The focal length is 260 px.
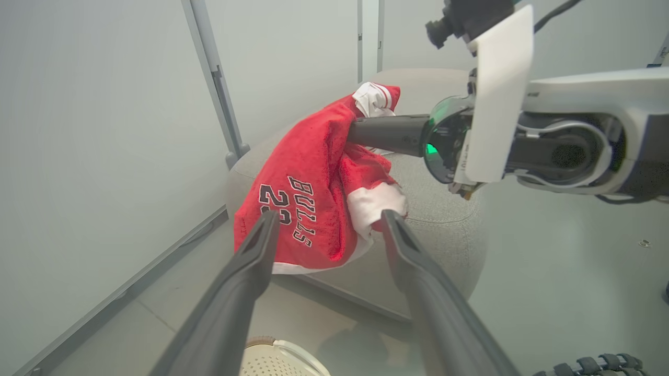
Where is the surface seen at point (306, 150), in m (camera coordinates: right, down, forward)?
(-0.022, -0.037, 0.193)

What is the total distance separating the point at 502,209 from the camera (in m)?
0.919

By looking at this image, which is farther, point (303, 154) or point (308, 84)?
point (308, 84)

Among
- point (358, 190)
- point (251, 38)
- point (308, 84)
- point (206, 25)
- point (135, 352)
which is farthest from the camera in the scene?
point (308, 84)

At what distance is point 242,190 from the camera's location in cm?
57.0

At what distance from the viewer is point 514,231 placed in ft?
2.719

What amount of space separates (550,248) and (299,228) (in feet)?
2.919

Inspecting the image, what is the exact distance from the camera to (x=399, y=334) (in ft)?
1.972

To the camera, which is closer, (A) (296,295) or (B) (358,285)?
(B) (358,285)

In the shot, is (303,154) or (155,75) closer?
(303,154)

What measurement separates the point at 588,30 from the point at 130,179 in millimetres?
1816

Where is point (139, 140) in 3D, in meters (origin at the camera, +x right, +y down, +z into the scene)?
(-0.489, -0.147, 0.620)

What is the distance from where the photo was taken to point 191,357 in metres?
0.053

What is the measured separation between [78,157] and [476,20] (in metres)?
0.732

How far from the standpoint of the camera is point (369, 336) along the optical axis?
60.4 centimetres

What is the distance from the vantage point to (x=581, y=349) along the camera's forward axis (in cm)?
52.4

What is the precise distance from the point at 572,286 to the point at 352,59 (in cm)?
144.1

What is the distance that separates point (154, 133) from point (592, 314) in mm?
1183

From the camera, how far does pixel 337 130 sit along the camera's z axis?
19.1cm

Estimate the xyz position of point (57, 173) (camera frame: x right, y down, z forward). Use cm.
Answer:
(-56.8, -5.4, 48.8)

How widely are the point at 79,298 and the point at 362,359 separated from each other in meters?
0.677

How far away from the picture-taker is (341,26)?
1301 millimetres

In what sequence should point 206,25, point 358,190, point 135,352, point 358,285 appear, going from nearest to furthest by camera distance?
1. point 358,190
2. point 358,285
3. point 135,352
4. point 206,25
